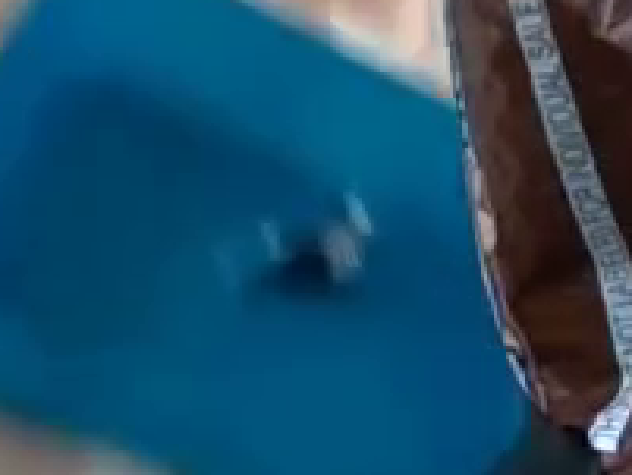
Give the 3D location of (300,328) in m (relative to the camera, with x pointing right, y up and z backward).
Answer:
(-0.005, -0.039, -0.442)

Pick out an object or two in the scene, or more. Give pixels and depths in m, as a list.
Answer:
- brown wrapped candy bar (624, 136): 0.079 m

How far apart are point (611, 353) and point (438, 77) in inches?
19.37

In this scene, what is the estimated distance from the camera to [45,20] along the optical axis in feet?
1.440

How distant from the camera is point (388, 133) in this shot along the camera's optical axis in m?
0.476

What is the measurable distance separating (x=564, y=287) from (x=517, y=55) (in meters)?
0.020

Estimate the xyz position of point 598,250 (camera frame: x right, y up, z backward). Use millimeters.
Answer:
(23, -1, -82)

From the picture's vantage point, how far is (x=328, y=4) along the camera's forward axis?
0.564m

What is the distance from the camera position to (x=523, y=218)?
0.278 ft

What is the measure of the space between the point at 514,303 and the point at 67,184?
0.376m

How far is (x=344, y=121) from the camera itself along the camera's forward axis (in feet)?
1.562

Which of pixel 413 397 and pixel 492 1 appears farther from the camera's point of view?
pixel 413 397

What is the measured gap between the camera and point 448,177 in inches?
19.30

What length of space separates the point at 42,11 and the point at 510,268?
0.373 m

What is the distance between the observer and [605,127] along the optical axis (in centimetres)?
8.0

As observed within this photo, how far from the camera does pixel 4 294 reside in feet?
1.338
